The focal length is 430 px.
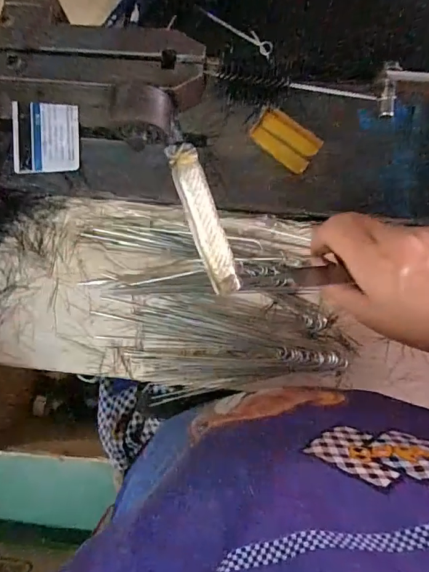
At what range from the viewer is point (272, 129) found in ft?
1.103

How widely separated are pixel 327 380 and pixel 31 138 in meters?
0.325

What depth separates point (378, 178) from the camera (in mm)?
356

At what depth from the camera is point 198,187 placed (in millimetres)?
249

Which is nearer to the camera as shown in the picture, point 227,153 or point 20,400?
point 227,153

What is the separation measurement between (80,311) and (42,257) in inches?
2.40

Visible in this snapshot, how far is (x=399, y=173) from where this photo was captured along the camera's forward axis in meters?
0.350

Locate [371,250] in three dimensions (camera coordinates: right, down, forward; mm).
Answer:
(101, -23, 279)

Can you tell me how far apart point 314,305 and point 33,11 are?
11.52 inches

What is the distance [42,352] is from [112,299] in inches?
3.24

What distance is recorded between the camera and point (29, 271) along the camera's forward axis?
15.62 inches

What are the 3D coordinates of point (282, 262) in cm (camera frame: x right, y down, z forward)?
(6.0, -2.0, 38.4)

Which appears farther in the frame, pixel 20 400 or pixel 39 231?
pixel 20 400

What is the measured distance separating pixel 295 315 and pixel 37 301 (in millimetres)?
236

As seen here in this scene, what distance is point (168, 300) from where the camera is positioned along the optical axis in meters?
0.392

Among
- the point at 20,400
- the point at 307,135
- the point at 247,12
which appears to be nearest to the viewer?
the point at 307,135

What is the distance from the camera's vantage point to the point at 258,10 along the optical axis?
1.216ft

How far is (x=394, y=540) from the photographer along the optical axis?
174mm

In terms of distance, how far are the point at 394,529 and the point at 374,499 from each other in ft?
0.049

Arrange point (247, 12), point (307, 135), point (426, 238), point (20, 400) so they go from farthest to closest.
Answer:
point (20, 400)
point (247, 12)
point (307, 135)
point (426, 238)

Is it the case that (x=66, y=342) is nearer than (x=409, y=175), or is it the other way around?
(x=409, y=175)

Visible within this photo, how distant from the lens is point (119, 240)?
1.285 feet

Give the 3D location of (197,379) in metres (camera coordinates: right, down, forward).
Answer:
(-0.015, 0.085, 0.394)
